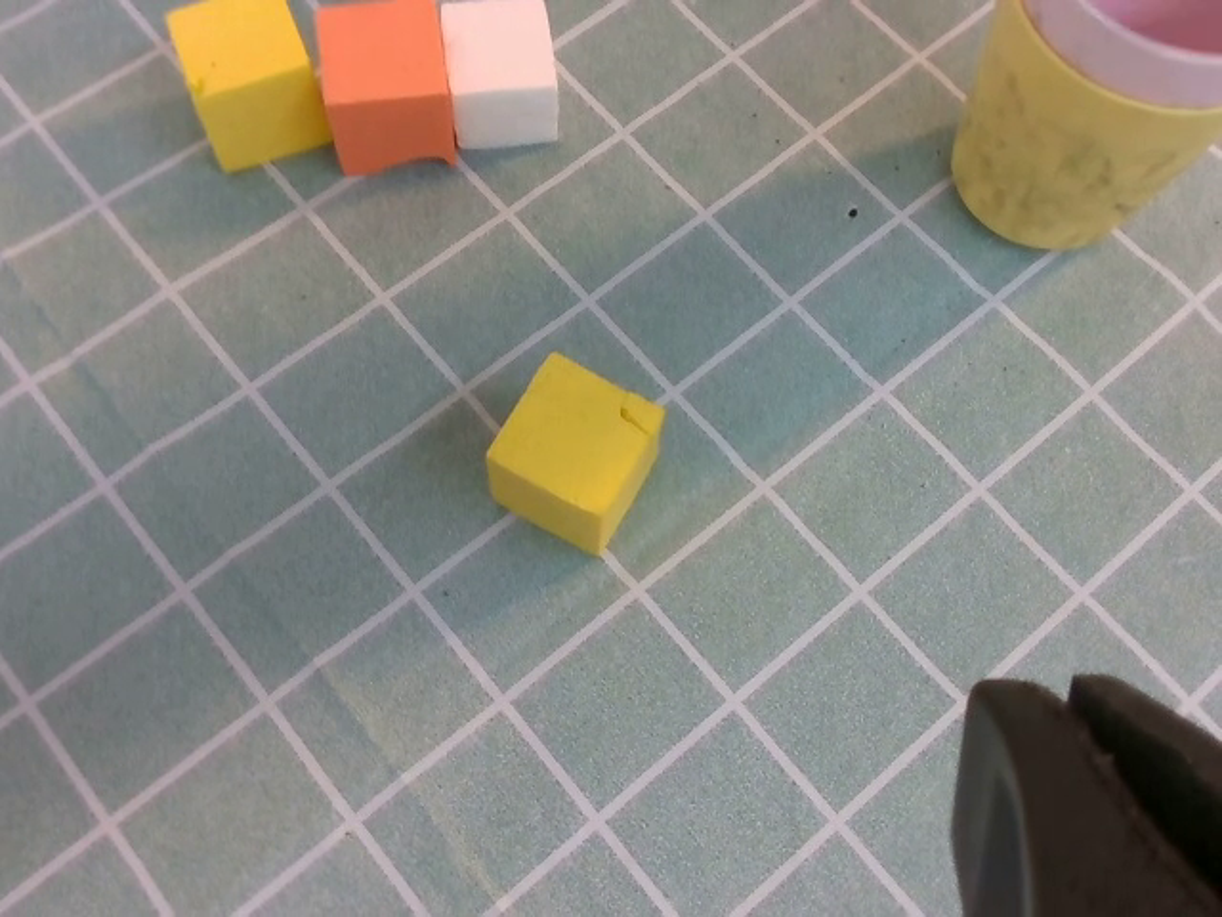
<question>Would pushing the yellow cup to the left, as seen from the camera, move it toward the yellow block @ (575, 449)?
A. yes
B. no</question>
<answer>A</answer>
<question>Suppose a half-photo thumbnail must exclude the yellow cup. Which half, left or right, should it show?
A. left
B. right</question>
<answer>A</answer>
